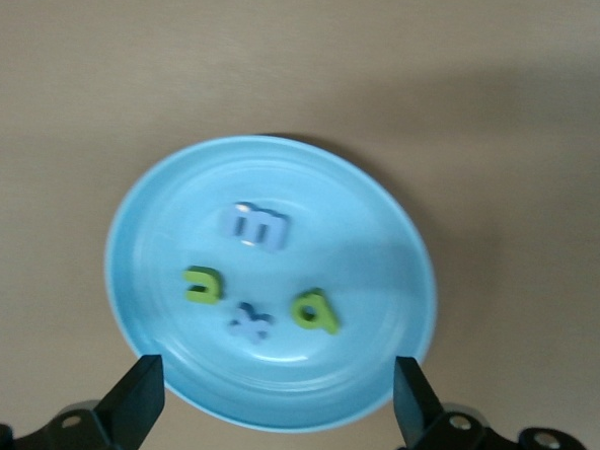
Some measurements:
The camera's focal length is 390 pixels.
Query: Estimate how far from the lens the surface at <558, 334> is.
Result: It's roughly 24 centimeters from the lens.
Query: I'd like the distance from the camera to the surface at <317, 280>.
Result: 25 centimeters or so.
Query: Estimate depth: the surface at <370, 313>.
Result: Roughly 24 centimeters from the viewpoint.
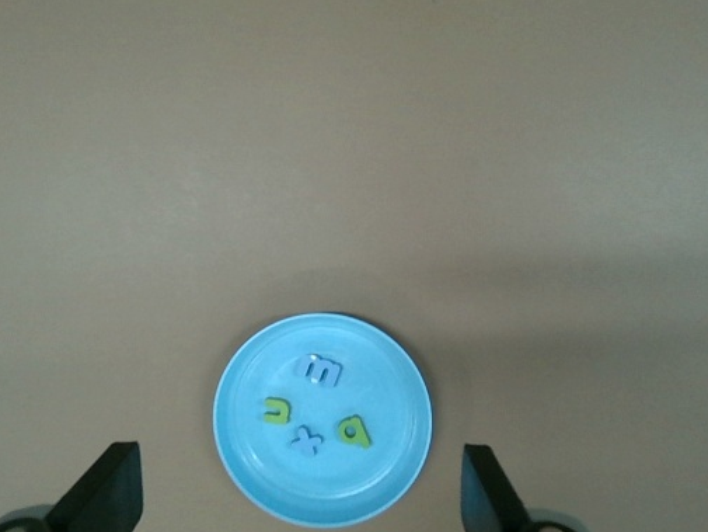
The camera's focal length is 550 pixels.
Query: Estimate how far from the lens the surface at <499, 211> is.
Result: It's roughly 51 centimeters from the lens.
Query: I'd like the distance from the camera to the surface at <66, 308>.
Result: 52 centimeters or so.
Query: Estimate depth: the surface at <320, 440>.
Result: Roughly 51 centimeters from the viewpoint.
